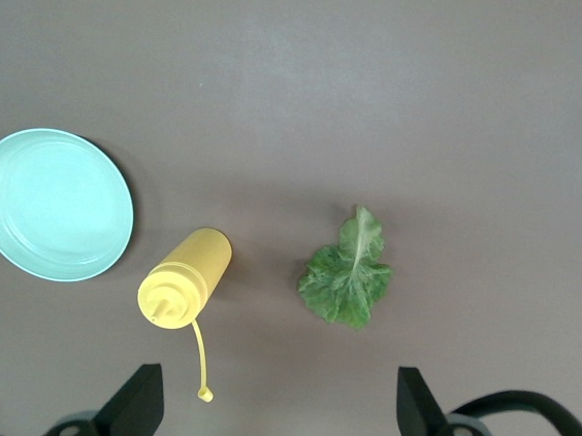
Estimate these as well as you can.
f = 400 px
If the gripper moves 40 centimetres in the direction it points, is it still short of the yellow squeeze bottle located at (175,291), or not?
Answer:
no
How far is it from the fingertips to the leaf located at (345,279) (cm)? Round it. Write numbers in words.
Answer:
thirty-eight centimetres
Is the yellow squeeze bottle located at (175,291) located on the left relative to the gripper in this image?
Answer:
yes
